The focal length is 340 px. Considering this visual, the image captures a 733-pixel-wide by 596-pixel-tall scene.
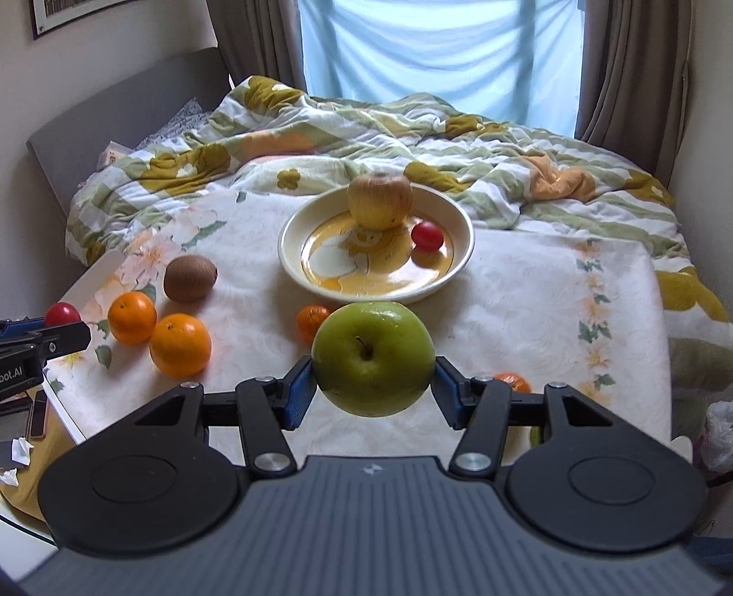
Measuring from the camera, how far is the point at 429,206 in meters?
0.389

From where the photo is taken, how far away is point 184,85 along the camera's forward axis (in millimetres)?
1229

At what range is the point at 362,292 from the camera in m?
0.315

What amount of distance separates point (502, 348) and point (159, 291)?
0.373m

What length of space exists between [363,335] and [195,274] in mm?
271

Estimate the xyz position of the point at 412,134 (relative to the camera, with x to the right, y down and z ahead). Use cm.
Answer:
(13.5, -47.9, 103.2)

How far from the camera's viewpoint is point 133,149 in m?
1.066

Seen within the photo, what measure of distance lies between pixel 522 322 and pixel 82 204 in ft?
3.982

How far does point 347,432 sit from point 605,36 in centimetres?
142.4

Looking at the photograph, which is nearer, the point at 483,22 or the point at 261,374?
the point at 261,374

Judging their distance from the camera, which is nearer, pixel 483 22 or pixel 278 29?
pixel 483 22

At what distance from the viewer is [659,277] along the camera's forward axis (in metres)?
0.431

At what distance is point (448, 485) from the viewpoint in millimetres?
50

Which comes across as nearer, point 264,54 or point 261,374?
point 261,374

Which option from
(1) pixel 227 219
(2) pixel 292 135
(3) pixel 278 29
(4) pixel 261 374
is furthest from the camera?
(3) pixel 278 29

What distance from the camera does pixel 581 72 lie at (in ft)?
3.255

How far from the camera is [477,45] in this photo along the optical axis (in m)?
1.140

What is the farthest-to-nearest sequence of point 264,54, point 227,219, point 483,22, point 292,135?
point 264,54, point 483,22, point 292,135, point 227,219

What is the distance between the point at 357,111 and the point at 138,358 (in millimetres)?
948

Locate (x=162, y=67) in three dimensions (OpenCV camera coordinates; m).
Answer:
(-0.934, -0.963, 1.091)

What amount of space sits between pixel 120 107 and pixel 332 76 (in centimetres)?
102.3

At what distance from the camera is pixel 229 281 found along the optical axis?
0.351 meters

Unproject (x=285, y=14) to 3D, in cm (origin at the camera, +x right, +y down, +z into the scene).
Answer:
(-37.7, -118.4, 113.8)
